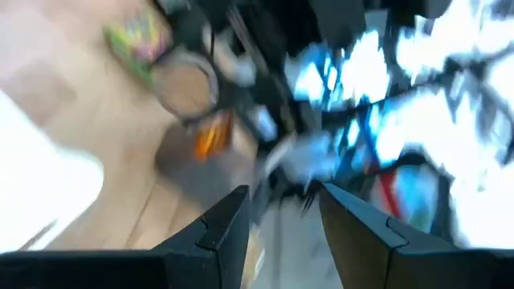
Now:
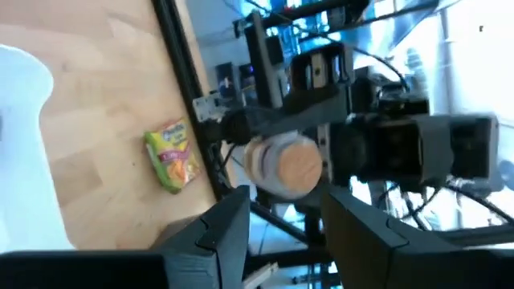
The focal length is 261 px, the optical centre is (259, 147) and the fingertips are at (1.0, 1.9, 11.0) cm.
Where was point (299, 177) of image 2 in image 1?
out of view
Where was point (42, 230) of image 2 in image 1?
[32, 155]
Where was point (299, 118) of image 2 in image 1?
out of view
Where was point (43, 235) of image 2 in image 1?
[37, 160]
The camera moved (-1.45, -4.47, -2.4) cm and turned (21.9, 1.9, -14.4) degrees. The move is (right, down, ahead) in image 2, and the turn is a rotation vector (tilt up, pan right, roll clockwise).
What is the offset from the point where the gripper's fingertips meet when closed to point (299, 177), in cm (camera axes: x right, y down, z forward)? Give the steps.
Same point in image 1: out of view, so can't triangulate
Depth ≈ 15.9 cm
Right of the camera = (x − centre x) × depth ÷ focal length = (299 − 259) × 15.9 ÷ 261 = 2.4 cm
Down from the camera = (y − centre y) × depth ÷ focal length = (177 − 147) × 15.9 ÷ 261 = 1.8 cm
From the fingertips = (right, down, depth) − fingertips = (2.4, 1.8, 15.9) − (1.0, 1.9, 11.0) = (1.4, -0.1, 4.9) cm
Would closing now pinch that exact spot? no
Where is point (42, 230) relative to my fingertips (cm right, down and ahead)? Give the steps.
Same point in image 1: (32, 155)
Lens distortion: small
Without the rotation = (32, 155) rotated by (-21.9, -1.9, 14.4) degrees = (-2, 196)
Disparity in x = -2 − 42 = -44 px
Pixels from centre = -2 − 259 = -261 px
Depth = (focal length × move right − pixels from centre × move ahead) ÷ disparity = (261 × (-1.45) − (-261) × (-2.4)) ÷ (-44) = (-378.45 − 626.4) ÷ (-44) = -1004.85 ÷ (-44) = 22.8 cm
Right of the camera ≈ -19.2 cm
Down from the camera ≈ 7.4 cm
From the fingertips = (right, down, depth) − fingertips = (-19.2, 7.4, 22.8) − (1.0, 1.9, 11.0) = (-20.2, 5.5, 11.8) cm
Would closing now pinch that exact spot? no
